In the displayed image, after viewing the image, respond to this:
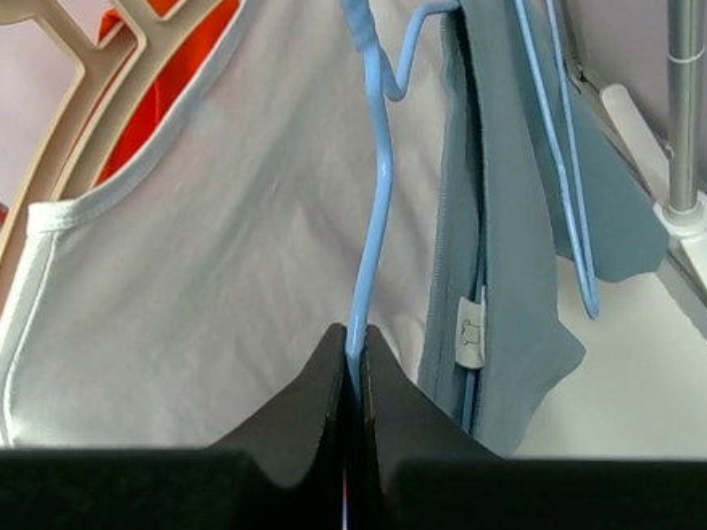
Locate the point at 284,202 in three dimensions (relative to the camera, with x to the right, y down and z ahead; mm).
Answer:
(-47, -43, 428)

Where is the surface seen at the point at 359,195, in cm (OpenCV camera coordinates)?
(0.5, -5.2, 47.1)

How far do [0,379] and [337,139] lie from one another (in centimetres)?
25.9

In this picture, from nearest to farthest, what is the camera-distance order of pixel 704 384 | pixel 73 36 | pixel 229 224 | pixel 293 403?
pixel 293 403
pixel 73 36
pixel 229 224
pixel 704 384

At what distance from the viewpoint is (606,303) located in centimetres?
61.8

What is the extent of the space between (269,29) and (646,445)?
463 millimetres

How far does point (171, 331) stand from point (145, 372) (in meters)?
0.03

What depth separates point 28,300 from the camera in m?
0.33

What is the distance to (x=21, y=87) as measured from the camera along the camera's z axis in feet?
1.95

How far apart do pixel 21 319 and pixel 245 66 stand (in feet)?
0.64

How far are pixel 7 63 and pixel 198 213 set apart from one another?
1.078ft

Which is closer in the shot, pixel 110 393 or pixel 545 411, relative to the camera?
pixel 110 393

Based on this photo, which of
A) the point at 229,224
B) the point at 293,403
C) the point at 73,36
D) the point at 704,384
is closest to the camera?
the point at 293,403

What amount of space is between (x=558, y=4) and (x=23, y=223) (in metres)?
0.62

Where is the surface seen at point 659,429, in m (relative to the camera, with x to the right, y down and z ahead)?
(0.270, 0.145, 0.549)

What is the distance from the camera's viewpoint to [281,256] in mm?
432

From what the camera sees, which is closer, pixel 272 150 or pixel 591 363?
pixel 272 150

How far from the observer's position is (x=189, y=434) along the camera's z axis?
0.39 meters

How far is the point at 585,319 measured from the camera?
61.8 centimetres

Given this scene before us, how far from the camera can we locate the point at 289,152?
42.3cm

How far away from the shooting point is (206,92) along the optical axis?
373mm

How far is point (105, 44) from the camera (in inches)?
13.20
